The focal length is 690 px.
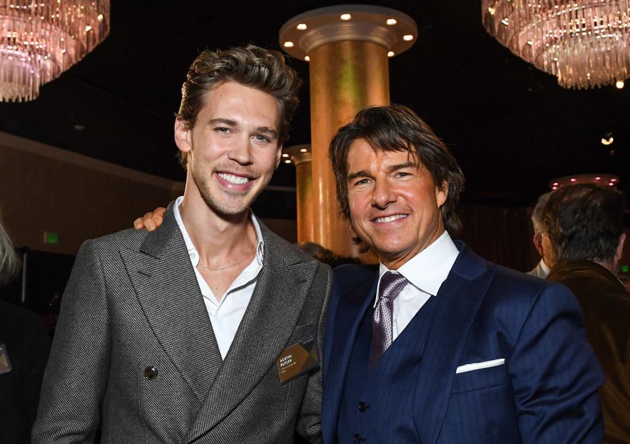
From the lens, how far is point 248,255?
6.97 feet

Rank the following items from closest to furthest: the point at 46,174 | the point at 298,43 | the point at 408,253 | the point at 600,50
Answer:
1. the point at 408,253
2. the point at 600,50
3. the point at 298,43
4. the point at 46,174

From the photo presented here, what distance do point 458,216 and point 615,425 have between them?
0.97 m

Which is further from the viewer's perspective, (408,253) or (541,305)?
(408,253)

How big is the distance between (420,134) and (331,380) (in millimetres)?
730

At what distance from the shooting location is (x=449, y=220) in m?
2.10

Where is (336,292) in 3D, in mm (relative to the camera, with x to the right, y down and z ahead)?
(69, 222, 2174)

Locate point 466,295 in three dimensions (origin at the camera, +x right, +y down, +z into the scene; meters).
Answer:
(0.38, 0.18, 1.73)

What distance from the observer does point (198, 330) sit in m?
1.85

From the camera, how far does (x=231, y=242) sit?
2080mm

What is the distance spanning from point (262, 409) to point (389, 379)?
14.7 inches

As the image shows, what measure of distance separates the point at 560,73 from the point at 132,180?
8.73 meters

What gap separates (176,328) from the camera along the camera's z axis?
1.83 metres

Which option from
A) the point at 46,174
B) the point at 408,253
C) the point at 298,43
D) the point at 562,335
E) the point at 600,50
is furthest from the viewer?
the point at 46,174

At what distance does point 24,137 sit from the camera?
10.2 m

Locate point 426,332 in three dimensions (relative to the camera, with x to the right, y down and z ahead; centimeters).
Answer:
(28, 28, 175)

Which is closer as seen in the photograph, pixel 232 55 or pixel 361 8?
pixel 232 55

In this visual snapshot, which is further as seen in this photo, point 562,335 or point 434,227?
point 434,227

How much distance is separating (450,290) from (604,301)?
98 centimetres

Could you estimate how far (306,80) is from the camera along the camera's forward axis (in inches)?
338

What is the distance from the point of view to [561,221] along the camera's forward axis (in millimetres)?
2684

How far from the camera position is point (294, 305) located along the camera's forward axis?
6.67ft

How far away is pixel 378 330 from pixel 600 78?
170 inches
